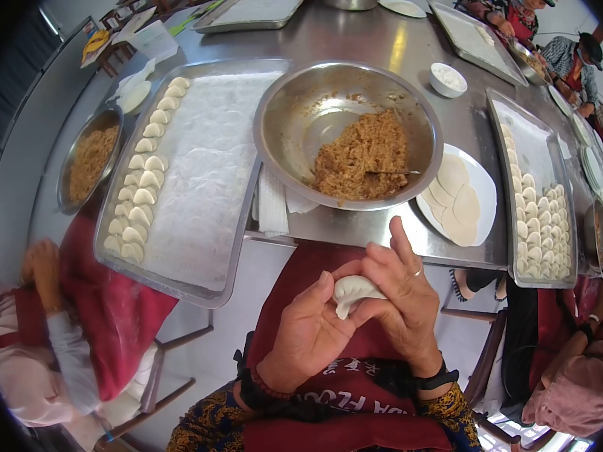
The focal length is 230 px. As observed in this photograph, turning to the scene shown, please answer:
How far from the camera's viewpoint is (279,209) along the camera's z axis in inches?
13.61

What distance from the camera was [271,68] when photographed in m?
0.416

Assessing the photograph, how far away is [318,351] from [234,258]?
0.534ft

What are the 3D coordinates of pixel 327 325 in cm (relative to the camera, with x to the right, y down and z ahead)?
(2.9, 11.4, 24.6)

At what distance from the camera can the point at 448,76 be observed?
1.231 ft

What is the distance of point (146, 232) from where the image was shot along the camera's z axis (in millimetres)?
364

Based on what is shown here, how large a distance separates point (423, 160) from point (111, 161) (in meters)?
0.599

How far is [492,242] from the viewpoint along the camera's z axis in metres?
0.334

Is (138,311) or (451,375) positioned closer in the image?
(451,375)

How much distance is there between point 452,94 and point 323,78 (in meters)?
0.313

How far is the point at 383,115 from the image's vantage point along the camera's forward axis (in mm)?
368

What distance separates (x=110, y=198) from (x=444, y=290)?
1252 millimetres

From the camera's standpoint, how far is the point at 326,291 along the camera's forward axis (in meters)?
0.226

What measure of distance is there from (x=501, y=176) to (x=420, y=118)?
0.259m

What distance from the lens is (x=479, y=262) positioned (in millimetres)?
330

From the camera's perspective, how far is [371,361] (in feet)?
1.004

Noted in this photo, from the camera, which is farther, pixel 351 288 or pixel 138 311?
pixel 138 311

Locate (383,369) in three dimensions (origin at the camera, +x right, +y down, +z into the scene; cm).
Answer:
(11.0, 19.7, 25.8)

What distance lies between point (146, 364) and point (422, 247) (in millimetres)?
755

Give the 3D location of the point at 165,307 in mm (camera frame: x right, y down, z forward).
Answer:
(-369, 216, 517)
